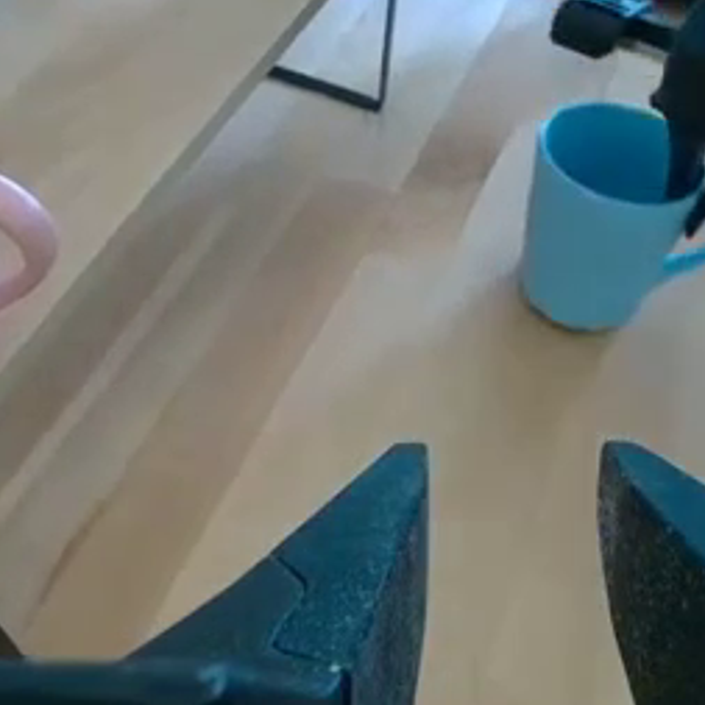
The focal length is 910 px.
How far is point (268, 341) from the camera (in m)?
0.487
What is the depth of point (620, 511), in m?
0.097
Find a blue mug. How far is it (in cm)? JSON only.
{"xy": [606, 224], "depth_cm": 43.9}
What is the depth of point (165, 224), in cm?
53.0
